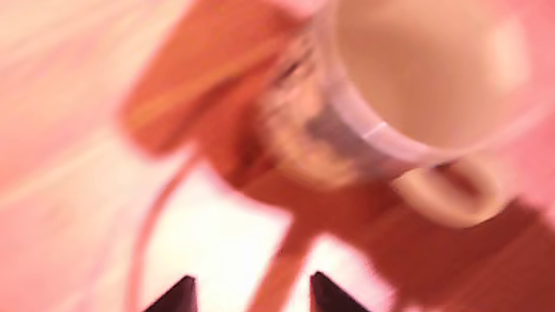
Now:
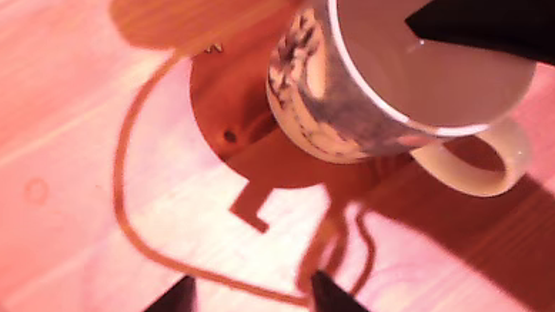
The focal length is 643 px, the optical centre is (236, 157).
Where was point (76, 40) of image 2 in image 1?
[93, 75]
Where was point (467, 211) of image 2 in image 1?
[463, 237]
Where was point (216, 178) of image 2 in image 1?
[224, 205]
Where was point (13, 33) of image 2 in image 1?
[35, 68]
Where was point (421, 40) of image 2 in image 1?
moved
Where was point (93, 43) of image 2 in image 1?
[109, 77]
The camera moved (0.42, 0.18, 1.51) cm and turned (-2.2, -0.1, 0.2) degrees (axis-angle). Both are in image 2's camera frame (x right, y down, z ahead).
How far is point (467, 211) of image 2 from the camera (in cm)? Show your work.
Same point in image 1: (463, 237)
Lens distortion: small
Without the rotation = (463, 237) rotated by (2.2, 0.1, -0.2) degrees = (464, 211)
Disparity in x = 464 - 467 = -3 px, too small to triangulate
Depth: about 30.9 cm
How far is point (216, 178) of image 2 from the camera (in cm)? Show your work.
Same point in image 1: (224, 205)
Lens distortion: small
Without the rotation = (224, 205) rotated by (2.2, 0.1, -0.2) degrees = (225, 180)
Disparity in x = 225 - 216 = 9 px, too small to triangulate
Depth: about 27.5 cm
